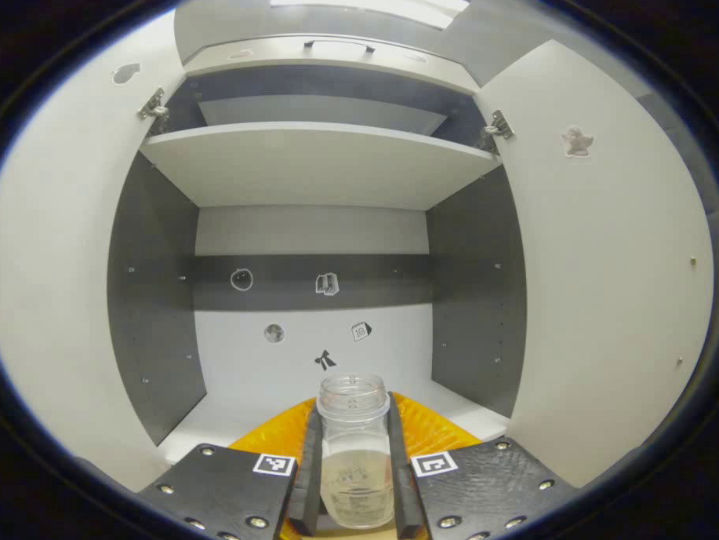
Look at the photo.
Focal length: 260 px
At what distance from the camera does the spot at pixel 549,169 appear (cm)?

21.7 cm

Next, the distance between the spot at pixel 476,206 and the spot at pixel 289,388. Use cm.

53.8 cm

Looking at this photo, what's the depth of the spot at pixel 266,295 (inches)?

18.4 in

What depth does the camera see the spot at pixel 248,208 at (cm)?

47.2 cm

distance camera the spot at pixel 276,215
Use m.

0.485 m

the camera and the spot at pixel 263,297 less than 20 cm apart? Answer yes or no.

No

